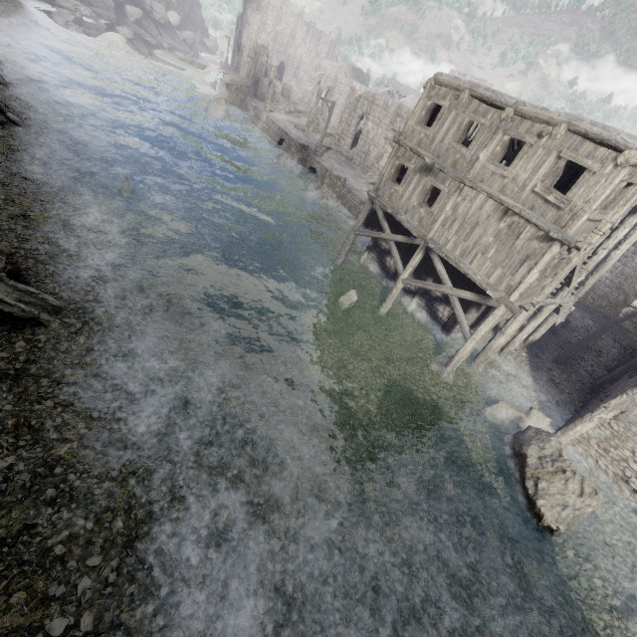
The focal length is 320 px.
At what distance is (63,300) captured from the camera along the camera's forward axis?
10367 millimetres

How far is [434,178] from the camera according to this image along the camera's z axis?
1462 cm

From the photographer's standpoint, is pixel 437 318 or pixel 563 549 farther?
pixel 437 318

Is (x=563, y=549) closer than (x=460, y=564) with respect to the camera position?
No

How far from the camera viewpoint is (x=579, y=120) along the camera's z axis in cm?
1029

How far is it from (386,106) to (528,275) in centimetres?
2669

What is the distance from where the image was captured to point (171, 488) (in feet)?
25.0

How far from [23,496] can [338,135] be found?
40.1 meters

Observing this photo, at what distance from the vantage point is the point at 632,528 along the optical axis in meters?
11.3

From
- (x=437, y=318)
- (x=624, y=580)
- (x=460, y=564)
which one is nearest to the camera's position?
(x=460, y=564)

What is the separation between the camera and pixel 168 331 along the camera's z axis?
11375 millimetres

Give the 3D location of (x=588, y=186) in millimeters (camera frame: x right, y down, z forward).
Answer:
(8657, -4225, 10203)

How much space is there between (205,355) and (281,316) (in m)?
4.25

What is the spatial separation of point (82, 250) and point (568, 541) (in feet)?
66.6

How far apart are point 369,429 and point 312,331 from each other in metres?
4.92

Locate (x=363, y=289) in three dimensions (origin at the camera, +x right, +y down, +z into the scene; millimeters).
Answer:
(2679, -1737, 18844)

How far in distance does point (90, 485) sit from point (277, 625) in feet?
16.1

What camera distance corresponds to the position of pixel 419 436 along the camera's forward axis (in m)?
11.8

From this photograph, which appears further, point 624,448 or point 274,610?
point 624,448

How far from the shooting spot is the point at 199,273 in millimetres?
14914

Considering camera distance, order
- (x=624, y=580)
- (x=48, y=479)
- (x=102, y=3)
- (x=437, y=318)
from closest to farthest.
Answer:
(x=48, y=479) < (x=624, y=580) < (x=437, y=318) < (x=102, y=3)

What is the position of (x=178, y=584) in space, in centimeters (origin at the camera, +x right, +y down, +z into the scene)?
(-280, 533, 637)

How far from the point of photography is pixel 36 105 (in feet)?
70.7
